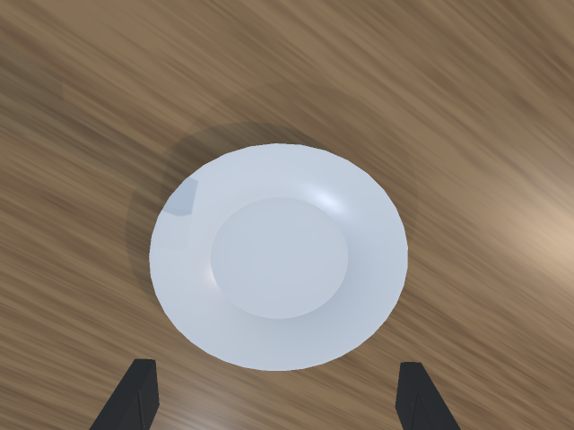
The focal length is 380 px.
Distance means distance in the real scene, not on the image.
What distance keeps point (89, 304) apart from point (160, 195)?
0.295ft

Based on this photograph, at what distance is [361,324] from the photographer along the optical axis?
0.786 feet

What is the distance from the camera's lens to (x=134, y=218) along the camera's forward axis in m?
0.222

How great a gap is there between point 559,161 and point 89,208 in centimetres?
27.0

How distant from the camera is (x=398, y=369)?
0.891ft

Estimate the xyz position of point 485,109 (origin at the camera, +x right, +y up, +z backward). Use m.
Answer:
(0.107, 0.057, -0.206)

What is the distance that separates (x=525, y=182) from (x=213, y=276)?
0.192 m

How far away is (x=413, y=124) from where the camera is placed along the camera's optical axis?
0.207m

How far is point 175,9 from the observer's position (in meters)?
0.183

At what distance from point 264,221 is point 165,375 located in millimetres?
138

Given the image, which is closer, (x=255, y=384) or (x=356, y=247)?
(x=356, y=247)

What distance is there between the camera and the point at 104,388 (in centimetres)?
26.9

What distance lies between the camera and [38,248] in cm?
22.7

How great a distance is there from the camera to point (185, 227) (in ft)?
0.697

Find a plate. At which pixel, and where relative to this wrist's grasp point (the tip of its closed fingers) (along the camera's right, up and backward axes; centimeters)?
(278,257), offset (-0.2, 3.8, -8.6)

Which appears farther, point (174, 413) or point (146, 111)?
point (174, 413)

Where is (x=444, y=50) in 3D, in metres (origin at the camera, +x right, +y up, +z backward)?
(0.080, 0.084, -0.194)

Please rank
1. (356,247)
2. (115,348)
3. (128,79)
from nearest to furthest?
(128,79), (356,247), (115,348)
